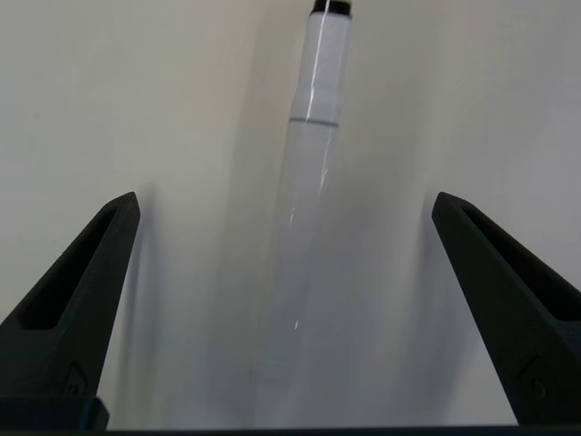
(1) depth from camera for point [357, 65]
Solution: roughly 13.2 cm
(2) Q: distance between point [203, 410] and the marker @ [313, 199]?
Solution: roughly 9.3 cm
